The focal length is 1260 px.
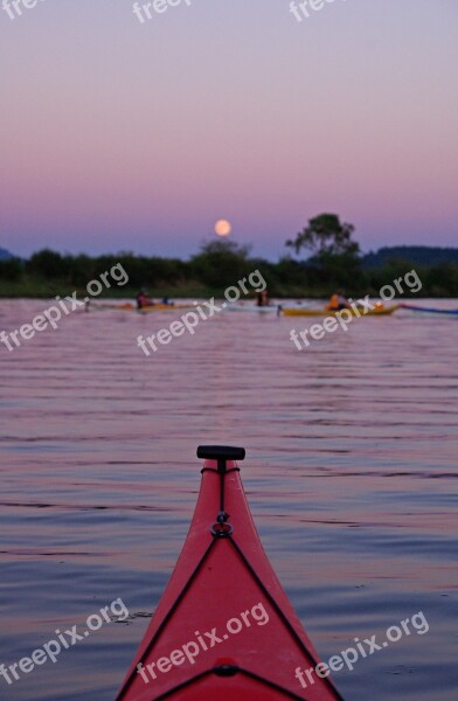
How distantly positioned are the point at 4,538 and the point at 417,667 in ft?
13.1

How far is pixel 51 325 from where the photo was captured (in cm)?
5497

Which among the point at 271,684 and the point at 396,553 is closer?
the point at 271,684

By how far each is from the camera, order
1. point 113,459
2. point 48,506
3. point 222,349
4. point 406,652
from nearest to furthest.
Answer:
point 406,652 → point 48,506 → point 113,459 → point 222,349

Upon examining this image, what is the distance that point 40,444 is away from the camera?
48.6ft

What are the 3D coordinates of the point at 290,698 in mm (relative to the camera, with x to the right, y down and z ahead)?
(236, 1337, 4840)

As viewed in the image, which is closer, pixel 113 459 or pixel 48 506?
pixel 48 506

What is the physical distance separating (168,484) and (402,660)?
5492mm

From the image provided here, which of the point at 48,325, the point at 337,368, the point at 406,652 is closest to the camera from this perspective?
the point at 406,652

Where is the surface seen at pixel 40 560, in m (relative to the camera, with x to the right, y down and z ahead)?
(-1.33, 1.48, 8.87)

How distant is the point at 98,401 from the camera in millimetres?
20250

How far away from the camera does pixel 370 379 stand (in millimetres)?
25953

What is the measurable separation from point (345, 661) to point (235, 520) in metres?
1.25

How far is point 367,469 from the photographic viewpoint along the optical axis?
13.2 metres

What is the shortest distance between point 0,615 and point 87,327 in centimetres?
4534

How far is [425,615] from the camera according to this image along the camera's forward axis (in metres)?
7.65

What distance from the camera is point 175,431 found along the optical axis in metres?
16.3

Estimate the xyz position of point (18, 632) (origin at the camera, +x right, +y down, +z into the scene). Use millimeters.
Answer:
(-1202, 1609, 7172)

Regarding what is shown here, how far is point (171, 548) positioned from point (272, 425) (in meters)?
7.84

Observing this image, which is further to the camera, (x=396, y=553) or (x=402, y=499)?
(x=402, y=499)

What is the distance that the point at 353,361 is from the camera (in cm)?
3225

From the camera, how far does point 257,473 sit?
12812 mm

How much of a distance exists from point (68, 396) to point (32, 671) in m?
14.4
